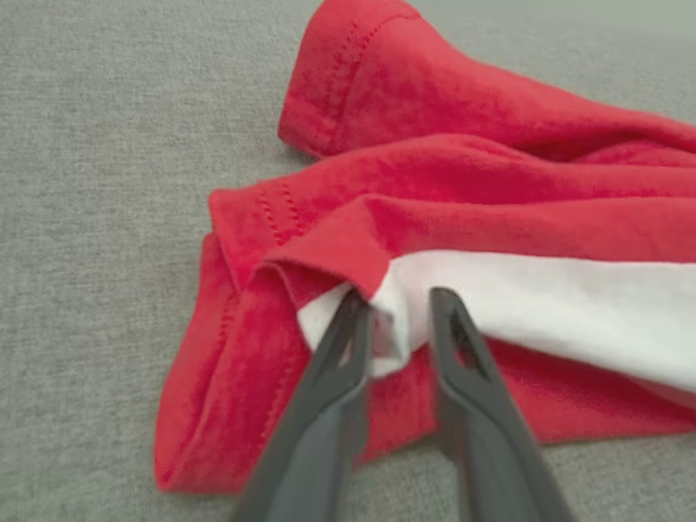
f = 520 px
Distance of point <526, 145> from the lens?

~13.6 cm

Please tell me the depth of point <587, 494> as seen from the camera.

~11.5 cm

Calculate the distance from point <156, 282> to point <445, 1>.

~60.7 cm

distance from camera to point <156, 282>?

~13.3 cm

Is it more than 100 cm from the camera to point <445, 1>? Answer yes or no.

no

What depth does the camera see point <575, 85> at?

~25.5 cm

